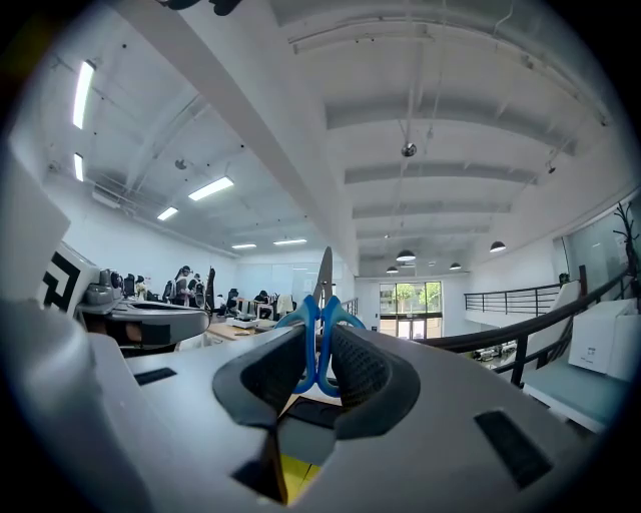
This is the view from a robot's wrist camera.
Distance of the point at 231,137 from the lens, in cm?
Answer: about 208.1 cm
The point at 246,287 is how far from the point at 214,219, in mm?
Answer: about 3022 mm
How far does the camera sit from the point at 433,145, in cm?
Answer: about 207.6 cm
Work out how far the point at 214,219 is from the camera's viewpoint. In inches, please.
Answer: about 200.7 in
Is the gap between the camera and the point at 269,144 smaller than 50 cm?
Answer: no
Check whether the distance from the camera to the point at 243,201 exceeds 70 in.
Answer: yes
